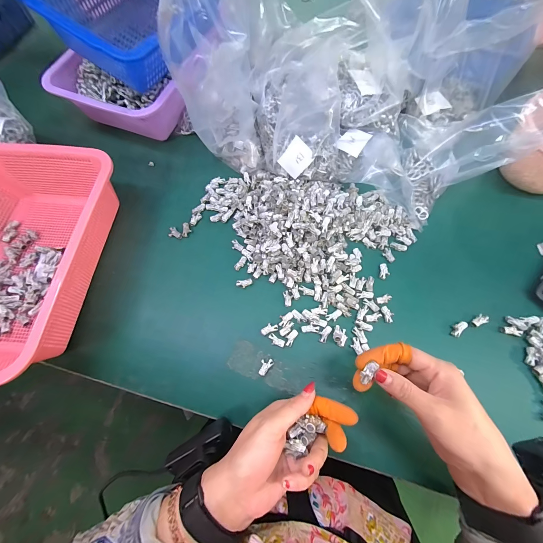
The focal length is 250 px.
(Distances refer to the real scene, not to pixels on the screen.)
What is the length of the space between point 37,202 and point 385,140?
1.861 feet

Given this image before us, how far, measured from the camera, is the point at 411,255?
35.9 cm

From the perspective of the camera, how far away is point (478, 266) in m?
0.352

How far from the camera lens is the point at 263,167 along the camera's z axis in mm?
415

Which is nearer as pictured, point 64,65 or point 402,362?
point 402,362

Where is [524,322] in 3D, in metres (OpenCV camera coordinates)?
(0.327, 0.066, 0.320)

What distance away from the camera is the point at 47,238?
0.379 metres

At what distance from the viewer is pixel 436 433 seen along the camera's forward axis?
0.201 m

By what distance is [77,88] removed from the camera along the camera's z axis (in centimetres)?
41.6

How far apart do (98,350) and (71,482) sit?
954mm

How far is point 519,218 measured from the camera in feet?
1.271

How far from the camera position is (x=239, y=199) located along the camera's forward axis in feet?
1.284

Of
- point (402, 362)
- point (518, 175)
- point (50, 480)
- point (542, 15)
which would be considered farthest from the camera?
point (50, 480)

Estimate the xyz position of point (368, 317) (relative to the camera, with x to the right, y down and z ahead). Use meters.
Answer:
(0.129, 0.061, 0.327)

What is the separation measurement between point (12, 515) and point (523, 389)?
1.422 meters

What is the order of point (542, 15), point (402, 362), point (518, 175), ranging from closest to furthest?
point (402, 362), point (542, 15), point (518, 175)

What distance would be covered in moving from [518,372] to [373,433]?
198 mm

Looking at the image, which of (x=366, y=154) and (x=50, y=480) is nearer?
(x=366, y=154)

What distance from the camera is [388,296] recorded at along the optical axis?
33.7 cm

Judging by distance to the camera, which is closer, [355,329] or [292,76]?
[355,329]

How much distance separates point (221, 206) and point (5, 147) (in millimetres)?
296

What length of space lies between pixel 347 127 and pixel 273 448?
44.2 centimetres

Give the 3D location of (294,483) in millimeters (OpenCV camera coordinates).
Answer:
(20, 186, 217)
